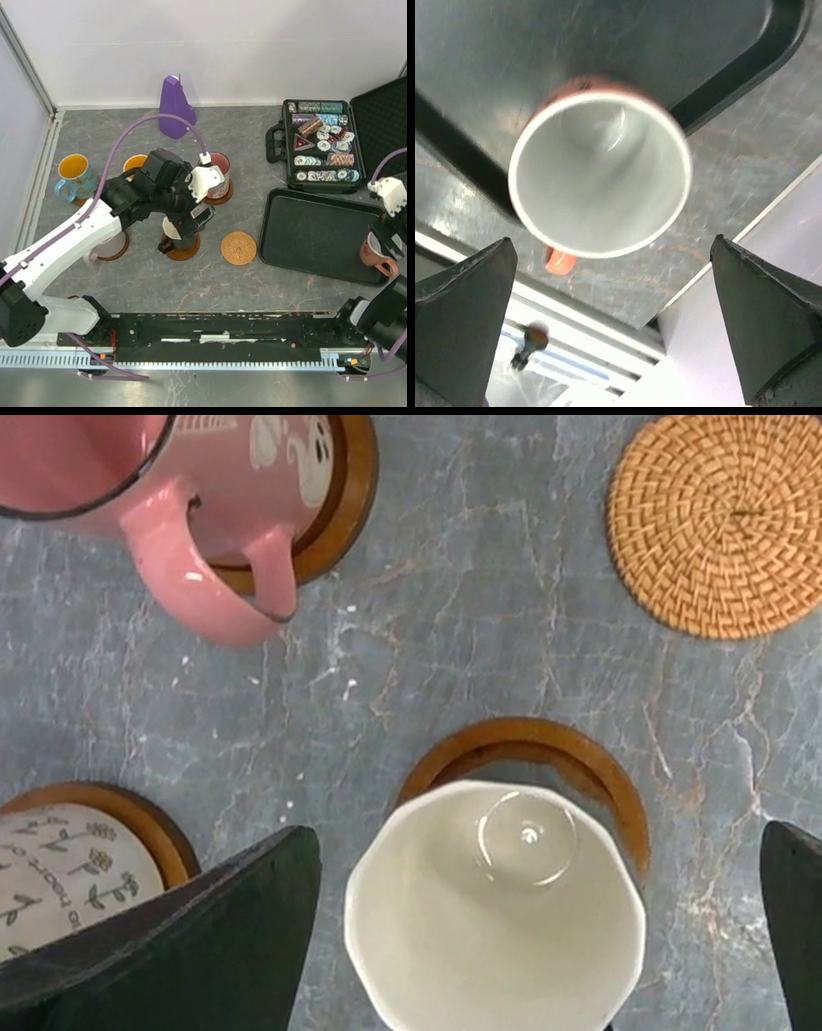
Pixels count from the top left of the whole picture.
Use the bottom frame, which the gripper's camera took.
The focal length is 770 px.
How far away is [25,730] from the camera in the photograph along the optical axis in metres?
0.377

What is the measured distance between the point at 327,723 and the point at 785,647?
0.644ft

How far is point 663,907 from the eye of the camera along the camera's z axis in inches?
12.32

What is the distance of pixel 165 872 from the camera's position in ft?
1.160

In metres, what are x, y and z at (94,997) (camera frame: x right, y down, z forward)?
(-0.031, 0.027, 0.081)

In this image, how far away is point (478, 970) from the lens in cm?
25.3

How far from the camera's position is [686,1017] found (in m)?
0.314

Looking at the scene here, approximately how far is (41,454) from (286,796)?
0.513 ft

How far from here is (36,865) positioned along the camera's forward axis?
11.72 inches

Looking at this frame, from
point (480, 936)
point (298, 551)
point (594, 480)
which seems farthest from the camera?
point (298, 551)

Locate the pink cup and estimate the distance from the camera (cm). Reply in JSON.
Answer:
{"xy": [84, 422], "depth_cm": 29.9}

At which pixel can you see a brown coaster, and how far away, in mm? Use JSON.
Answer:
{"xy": [535, 749], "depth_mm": 311}

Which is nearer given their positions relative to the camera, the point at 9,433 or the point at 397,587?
the point at 9,433

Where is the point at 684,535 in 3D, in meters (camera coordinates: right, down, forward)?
(0.109, -0.075, 0.293)

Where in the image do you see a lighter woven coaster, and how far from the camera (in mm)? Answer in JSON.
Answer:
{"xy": [736, 512], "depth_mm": 288}

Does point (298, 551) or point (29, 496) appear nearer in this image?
point (29, 496)

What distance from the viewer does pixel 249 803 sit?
1.164ft

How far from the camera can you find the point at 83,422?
29.8 cm

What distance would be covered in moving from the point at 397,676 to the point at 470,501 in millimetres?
79

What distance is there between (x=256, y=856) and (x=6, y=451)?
18.8cm
